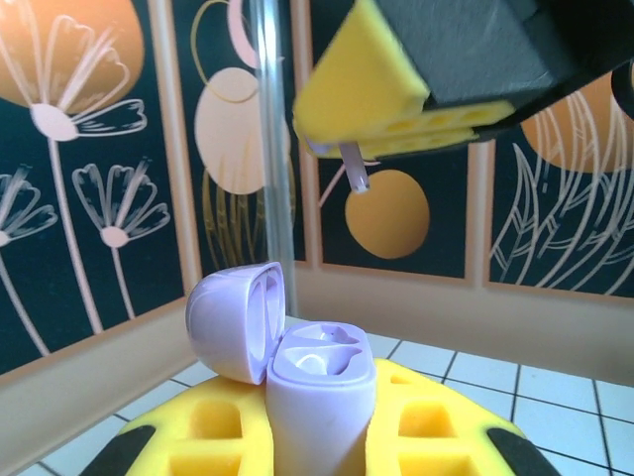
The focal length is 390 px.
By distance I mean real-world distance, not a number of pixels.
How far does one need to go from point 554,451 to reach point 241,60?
820mm

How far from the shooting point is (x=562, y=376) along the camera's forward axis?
1.970 ft

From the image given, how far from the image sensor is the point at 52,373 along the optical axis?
519 mm

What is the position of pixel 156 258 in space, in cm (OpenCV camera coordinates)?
(-26.5, 3.0, 65.0)

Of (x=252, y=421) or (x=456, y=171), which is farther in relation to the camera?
(x=456, y=171)

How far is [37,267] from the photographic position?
0.496 m

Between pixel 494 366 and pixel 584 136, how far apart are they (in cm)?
38.6

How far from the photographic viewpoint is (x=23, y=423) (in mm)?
493

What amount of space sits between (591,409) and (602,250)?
243mm

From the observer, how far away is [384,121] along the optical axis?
0.362 ft

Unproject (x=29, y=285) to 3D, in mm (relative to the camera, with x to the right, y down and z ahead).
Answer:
(-361, 57, 490)

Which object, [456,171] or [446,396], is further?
[456,171]

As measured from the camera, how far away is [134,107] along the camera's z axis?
59.7 cm

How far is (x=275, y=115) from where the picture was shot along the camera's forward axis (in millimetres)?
849

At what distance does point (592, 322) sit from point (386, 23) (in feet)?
2.363

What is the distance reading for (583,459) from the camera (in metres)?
0.443

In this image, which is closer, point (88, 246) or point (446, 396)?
point (446, 396)

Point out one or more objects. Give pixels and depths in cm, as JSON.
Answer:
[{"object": "lilac charging case", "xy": [315, 407], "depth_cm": 6.2}, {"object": "wall panels", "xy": [89, 198], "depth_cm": 54.8}]
